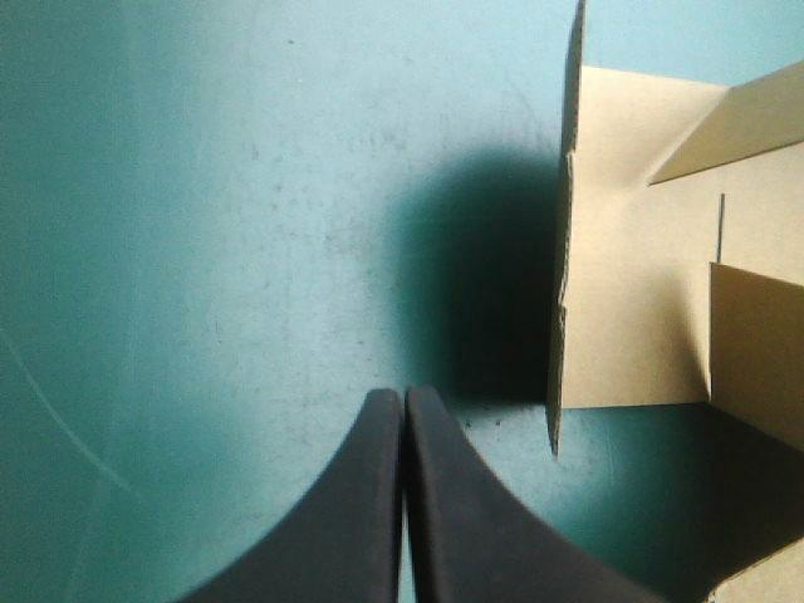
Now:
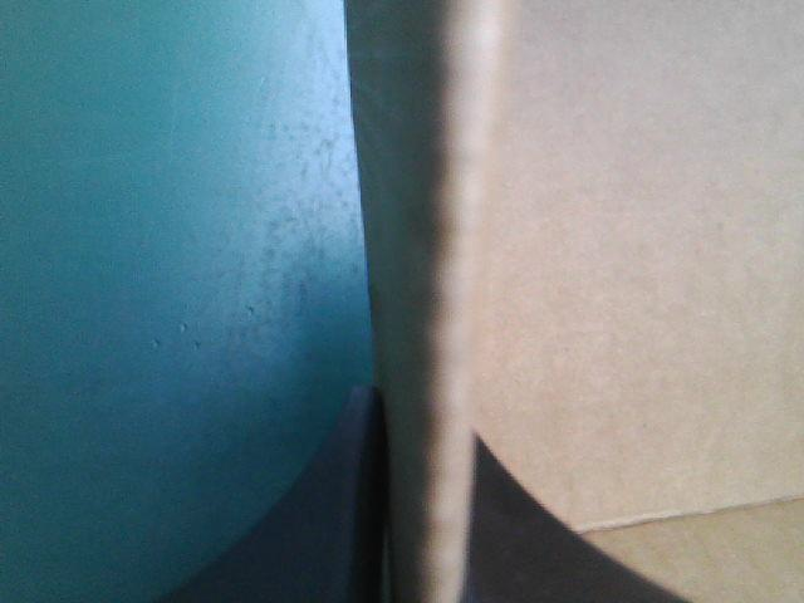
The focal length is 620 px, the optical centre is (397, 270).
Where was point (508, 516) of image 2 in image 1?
on the gripper
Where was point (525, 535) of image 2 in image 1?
on the gripper
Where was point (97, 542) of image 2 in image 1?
out of view
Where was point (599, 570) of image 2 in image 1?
on the gripper
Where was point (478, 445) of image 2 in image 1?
on the gripper
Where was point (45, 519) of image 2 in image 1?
out of view
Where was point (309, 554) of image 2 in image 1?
on the gripper
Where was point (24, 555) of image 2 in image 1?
out of view
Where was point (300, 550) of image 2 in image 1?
on the gripper
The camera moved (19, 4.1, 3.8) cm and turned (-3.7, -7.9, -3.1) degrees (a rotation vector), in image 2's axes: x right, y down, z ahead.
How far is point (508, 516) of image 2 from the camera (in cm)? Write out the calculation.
Same point in image 1: it moves with the camera, so can't triangulate
Depth by eye: about 7.4 cm
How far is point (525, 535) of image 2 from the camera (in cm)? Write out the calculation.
Same point in image 1: it moves with the camera, so can't triangulate
Depth by eye: about 7.0 cm
